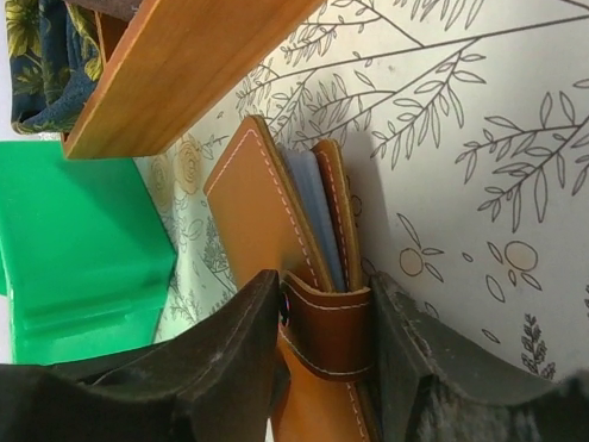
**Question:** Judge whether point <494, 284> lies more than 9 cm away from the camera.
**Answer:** Yes.

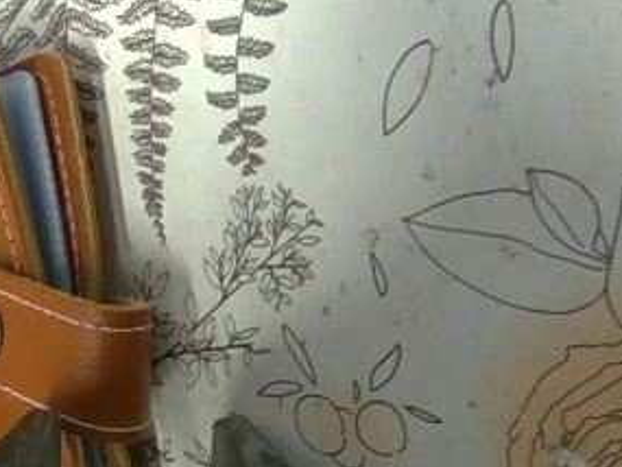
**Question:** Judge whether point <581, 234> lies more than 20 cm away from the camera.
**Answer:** No.

